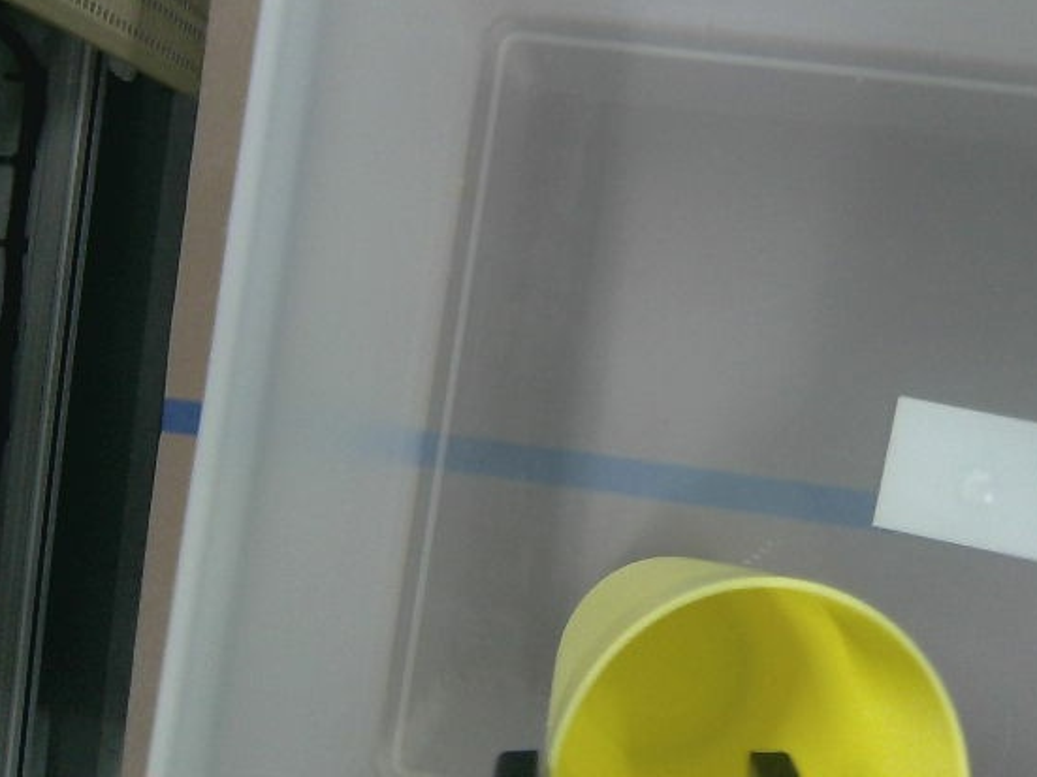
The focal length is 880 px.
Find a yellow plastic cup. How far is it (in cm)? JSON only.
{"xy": [759, 672], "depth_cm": 22.1}
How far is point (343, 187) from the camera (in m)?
0.172
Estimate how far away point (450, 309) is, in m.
0.245
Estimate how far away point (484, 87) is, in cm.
24.4
